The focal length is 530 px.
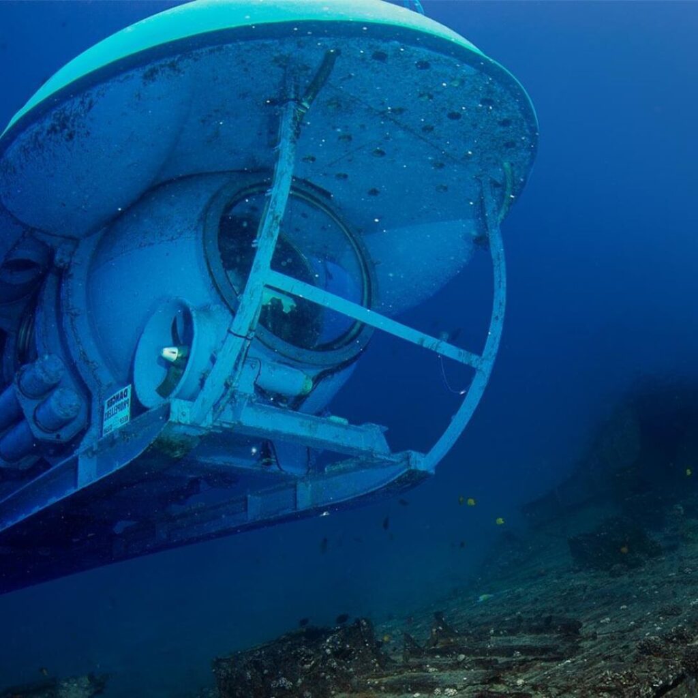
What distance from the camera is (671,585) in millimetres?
5031

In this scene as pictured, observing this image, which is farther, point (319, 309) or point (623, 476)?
point (623, 476)

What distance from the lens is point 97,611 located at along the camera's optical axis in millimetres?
31594

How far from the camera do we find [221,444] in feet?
16.2

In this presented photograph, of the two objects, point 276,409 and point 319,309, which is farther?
point 319,309

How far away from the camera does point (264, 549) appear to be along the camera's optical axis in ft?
130

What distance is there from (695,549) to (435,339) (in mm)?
4711

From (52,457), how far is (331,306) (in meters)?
3.48

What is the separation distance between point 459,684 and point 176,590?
3445 cm

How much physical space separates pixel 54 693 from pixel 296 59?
6254 mm

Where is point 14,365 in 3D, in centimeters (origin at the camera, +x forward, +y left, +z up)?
(584, 367, -18)

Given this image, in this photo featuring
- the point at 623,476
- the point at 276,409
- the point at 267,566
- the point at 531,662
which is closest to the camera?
the point at 531,662

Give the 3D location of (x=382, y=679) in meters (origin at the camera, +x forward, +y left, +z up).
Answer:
(3.57, -0.22, -2.21)

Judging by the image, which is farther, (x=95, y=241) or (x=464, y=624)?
(x=464, y=624)

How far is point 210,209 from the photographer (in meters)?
4.93

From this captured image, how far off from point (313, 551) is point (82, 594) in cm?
1636

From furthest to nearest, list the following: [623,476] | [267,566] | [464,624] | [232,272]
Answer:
[267,566], [623,476], [464,624], [232,272]

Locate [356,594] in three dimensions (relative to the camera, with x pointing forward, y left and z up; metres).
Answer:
(20.98, -0.28, -9.67)

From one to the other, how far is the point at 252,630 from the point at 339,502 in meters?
15.7

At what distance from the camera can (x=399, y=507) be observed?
38.2 m

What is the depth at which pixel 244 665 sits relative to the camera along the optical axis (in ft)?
12.7

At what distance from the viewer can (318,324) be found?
225 inches

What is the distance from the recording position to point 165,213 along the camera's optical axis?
4.98 metres
